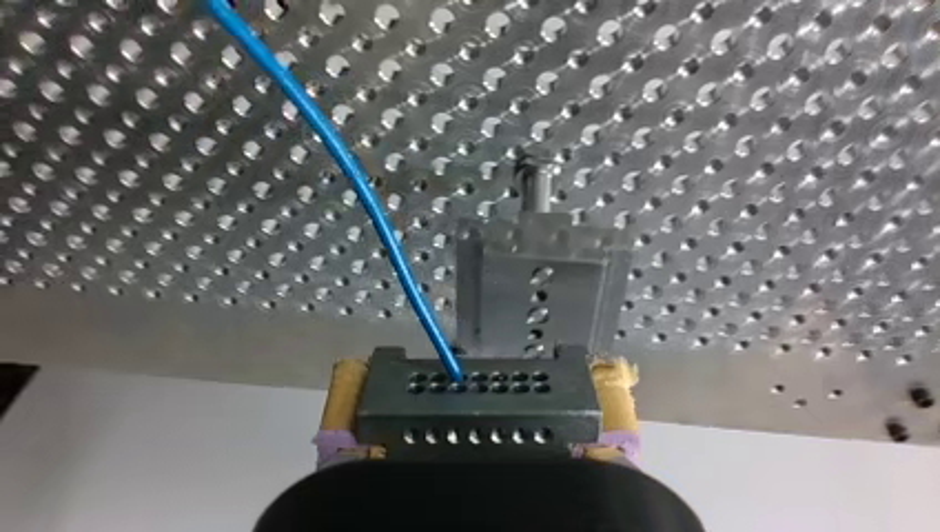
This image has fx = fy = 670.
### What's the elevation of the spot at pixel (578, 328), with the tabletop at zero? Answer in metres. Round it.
0.11m

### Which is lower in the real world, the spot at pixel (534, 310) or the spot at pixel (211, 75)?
The spot at pixel (211, 75)

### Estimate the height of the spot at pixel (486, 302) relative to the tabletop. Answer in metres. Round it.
0.11m

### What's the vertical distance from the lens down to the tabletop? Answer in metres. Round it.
0.24m

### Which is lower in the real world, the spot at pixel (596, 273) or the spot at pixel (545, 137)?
The spot at pixel (545, 137)

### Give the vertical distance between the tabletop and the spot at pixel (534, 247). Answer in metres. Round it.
0.11m

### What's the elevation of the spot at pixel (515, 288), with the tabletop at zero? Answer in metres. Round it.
0.11m

